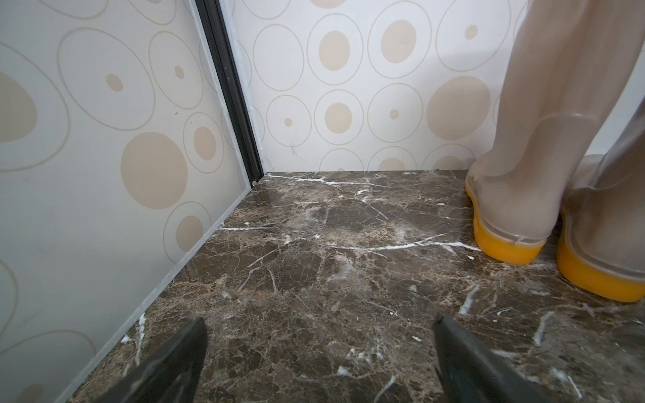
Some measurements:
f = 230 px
1. Sideways adjustment for the orange sole located at [516, 254]? I need it in m. Use signs: + is right.
+0.205
2. how much further does the gripper need to advance to be level with the orange sole located at [516, 254]
I need it in m.
0.124
